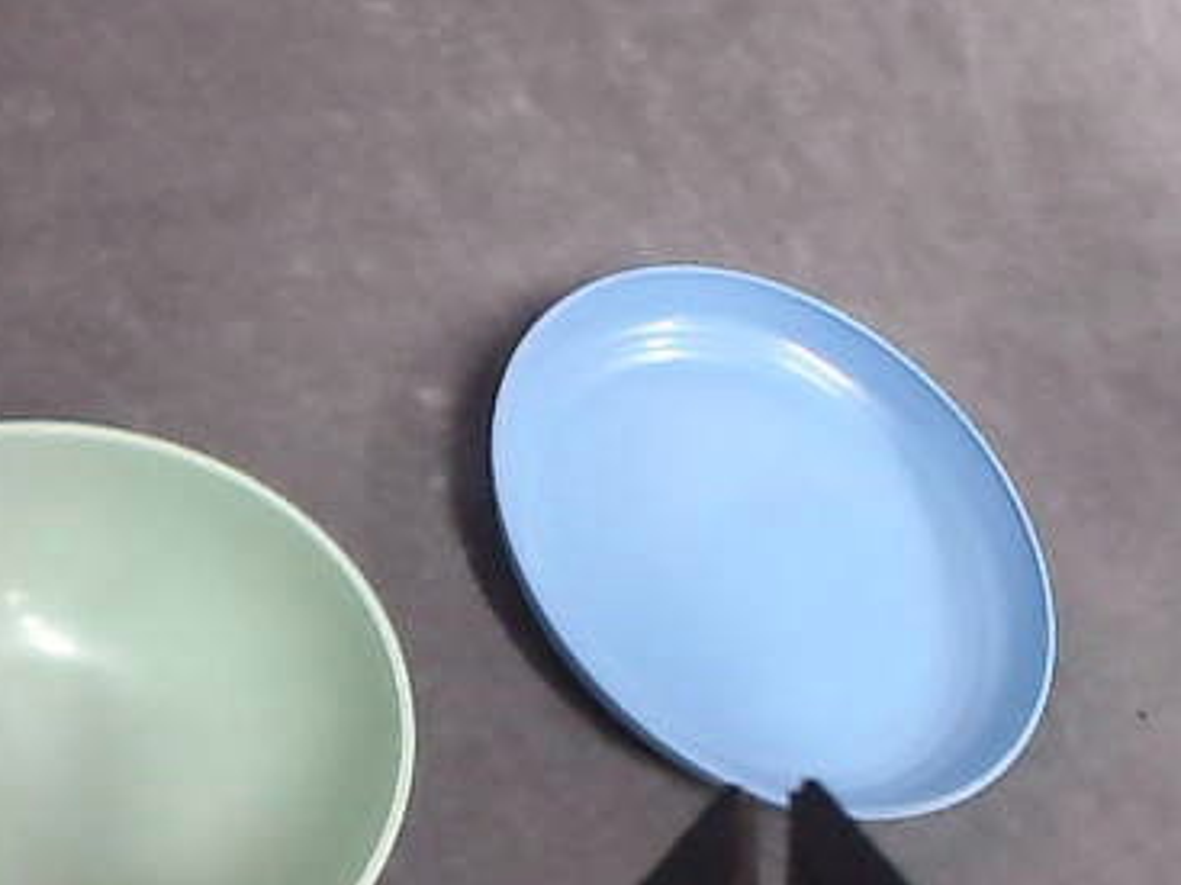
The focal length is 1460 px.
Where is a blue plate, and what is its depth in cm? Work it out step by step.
Location: (767, 535)
Edges: (541, 317), (998, 775)
Size in the image = sqrt((998 - 541)^2 + (775 - 317)^2) = 647 px
True size ≈ 19.7 cm
Distance from the camera = focal length * true size / size in the image = 1460 * 19.7 / 647 = 44.5 cm
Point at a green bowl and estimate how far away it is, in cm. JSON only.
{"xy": [46, 735], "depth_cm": 33.7}
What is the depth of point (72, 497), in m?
0.33
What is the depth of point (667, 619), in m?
0.43
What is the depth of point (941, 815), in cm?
45.1
